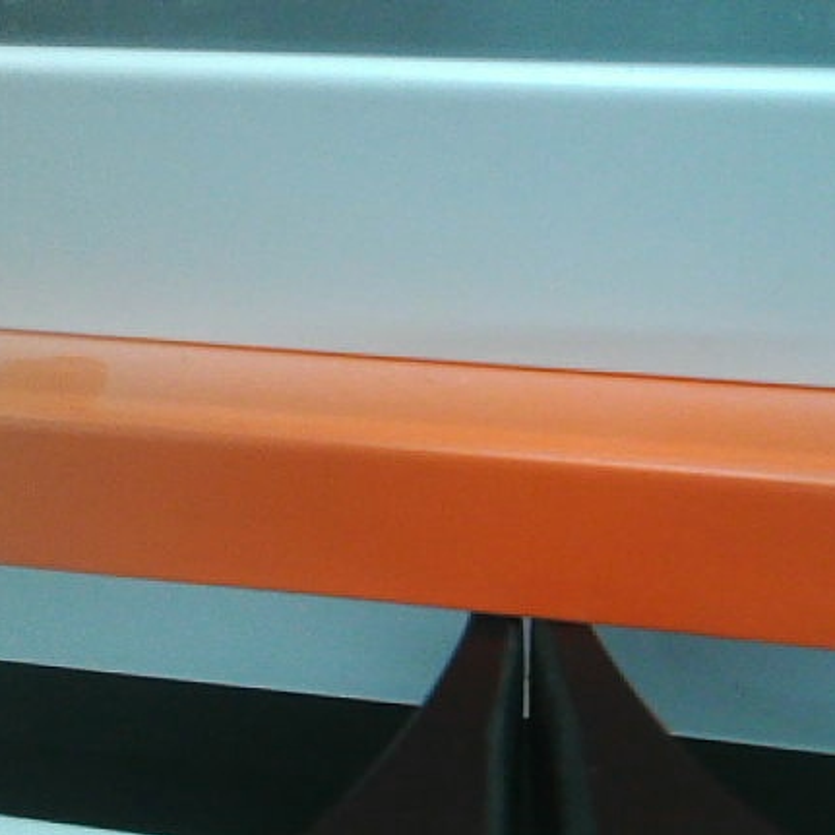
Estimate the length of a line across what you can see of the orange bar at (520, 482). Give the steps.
Physical span ≈ 3.0 cm
Edges: (511, 611), (528, 370)
Apparent span = √((528 - 511)² + (611 - 370)²) = 242 px
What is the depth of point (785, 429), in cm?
11.0
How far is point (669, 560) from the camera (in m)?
0.11
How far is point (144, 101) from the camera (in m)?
0.11
